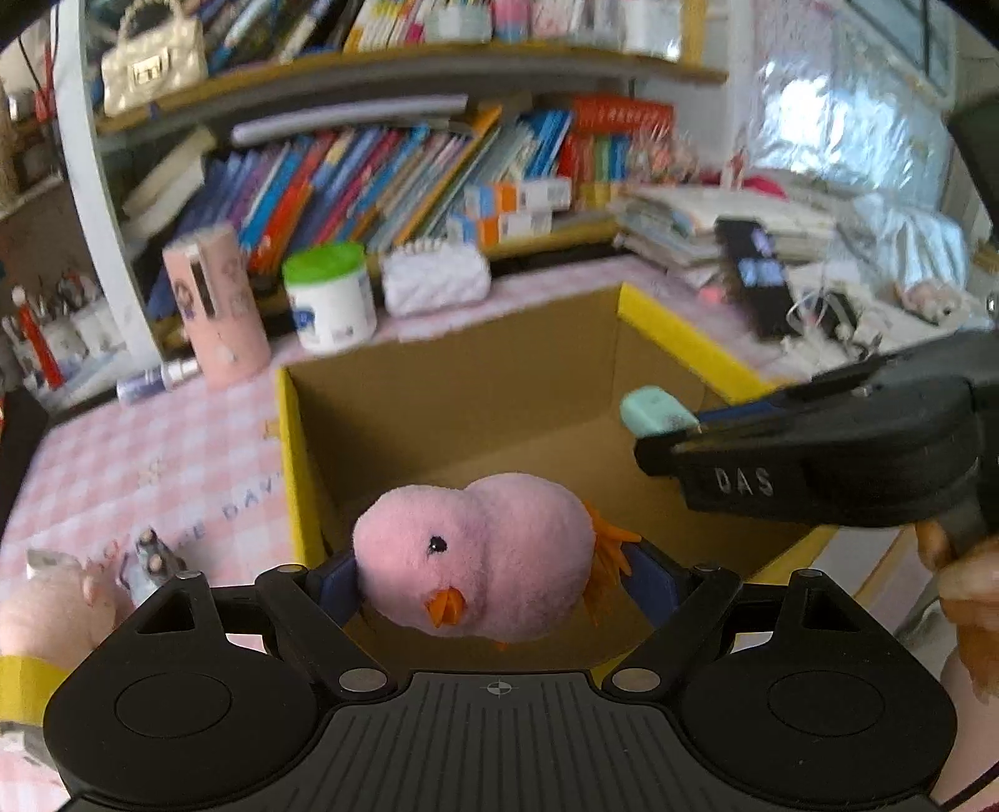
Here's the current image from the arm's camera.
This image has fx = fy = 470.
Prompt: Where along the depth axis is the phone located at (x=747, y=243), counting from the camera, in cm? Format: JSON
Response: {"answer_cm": 47.8}

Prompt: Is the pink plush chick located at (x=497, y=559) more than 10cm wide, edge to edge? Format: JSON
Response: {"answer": false}

